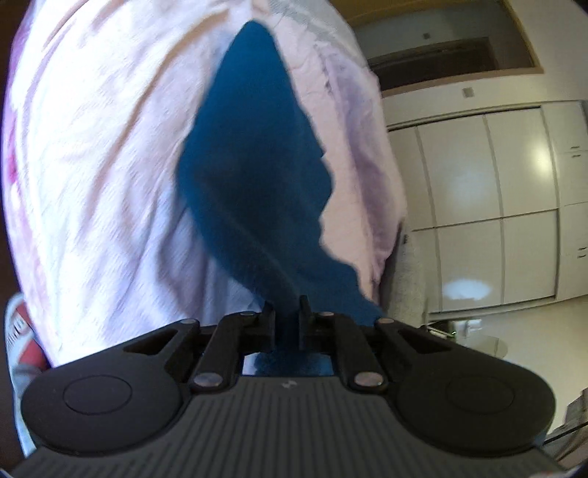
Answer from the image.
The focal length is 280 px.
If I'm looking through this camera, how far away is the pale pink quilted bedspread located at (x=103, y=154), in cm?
About 15.6 centimetres.

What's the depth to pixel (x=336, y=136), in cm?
About 68.6 centimetres.

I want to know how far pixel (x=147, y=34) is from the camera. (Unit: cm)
About 16.8 centimetres.

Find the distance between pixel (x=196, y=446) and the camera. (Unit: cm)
About 4.2 centimetres.

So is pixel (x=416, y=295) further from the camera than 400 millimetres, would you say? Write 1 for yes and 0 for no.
1

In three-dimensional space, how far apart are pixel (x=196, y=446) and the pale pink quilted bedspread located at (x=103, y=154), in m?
About 0.192 metres.

